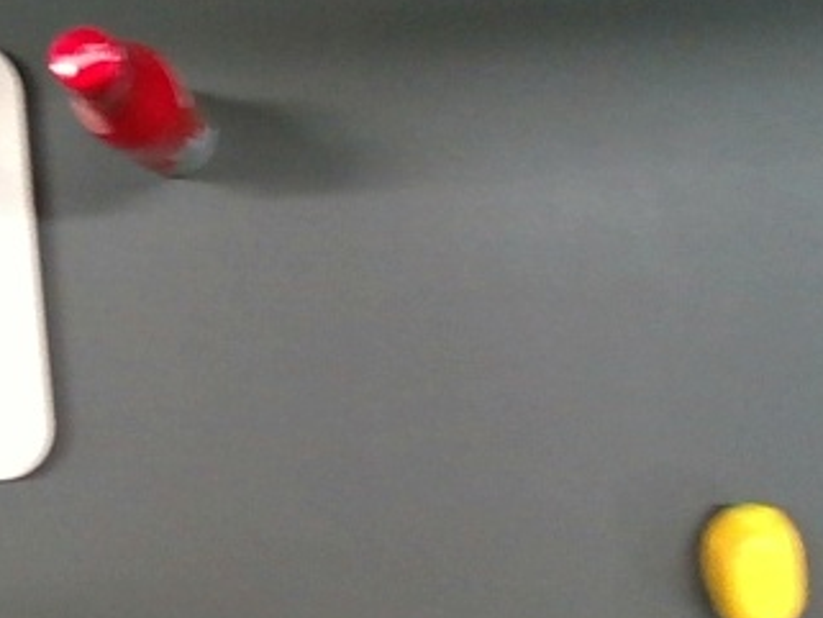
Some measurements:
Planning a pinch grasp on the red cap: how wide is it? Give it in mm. 29
